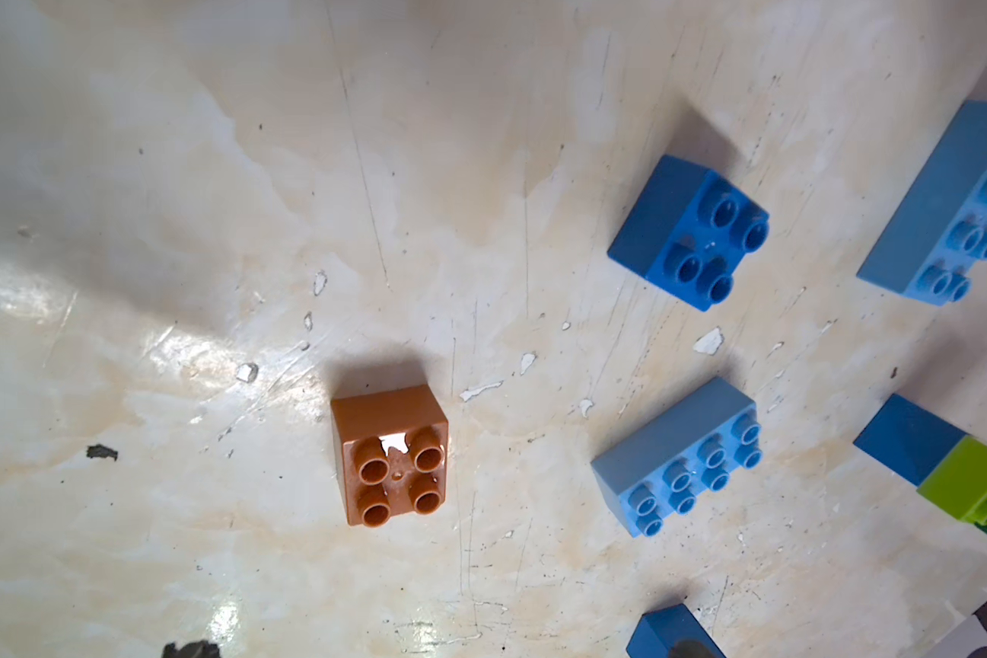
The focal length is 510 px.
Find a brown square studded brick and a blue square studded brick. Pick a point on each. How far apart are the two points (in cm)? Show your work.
Brown square studded brick: pixel (393, 436), depth ≈ 14.3 cm
Blue square studded brick: pixel (692, 229), depth ≈ 14.2 cm
Offset in the image plane ≈ 9.9 cm
Depth offset = 14.3 − 14.2 = 0.1 cm
Straight-line distance = √(offset in the image plane² + depth offset²) = √(9.9² + 0.1²) = 9.9 cm
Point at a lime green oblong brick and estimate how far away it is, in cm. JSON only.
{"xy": [975, 474], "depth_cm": 22.3}
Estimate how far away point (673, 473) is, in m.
0.193
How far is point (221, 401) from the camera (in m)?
0.142
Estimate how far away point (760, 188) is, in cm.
16.9
